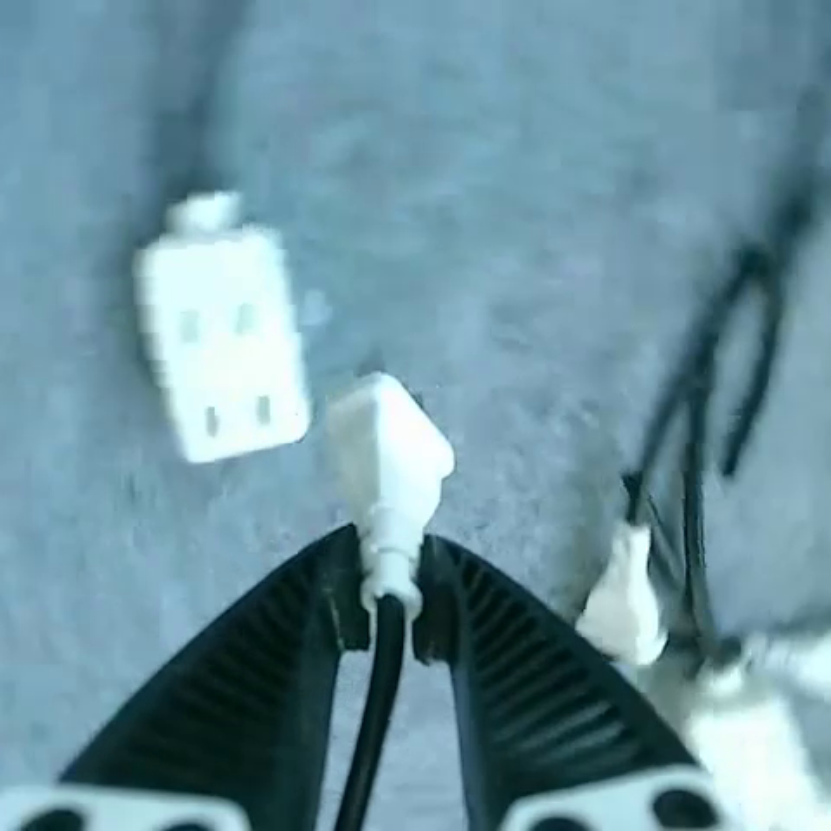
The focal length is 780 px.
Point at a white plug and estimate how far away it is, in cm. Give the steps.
Pixel: (219, 324)
Endpoints: (194, 195), (244, 452)
Size in the image = sqrt((244 - 194)**2 + (452 - 195)**2) = 262 px
Actual size ~ 5.9 cm
Depth = focal length * actual size / size in the image = 780 * 5.9 / 262 = 17.6 cm
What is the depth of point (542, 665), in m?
0.098
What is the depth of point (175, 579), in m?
0.209
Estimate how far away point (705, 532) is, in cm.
23.2
